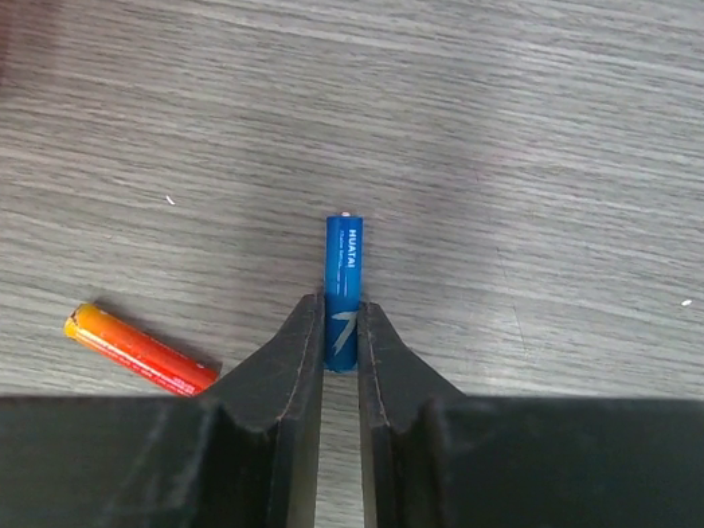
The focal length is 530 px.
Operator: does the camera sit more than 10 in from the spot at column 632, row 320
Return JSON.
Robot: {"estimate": false}
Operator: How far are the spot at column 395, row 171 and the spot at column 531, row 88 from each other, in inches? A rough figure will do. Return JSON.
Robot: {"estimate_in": 2}
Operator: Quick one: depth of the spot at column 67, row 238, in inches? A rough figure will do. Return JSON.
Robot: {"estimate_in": 6}
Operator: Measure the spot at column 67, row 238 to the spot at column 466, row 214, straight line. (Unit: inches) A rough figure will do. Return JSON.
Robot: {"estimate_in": 4}
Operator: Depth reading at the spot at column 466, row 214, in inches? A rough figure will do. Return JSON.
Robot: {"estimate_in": 6}
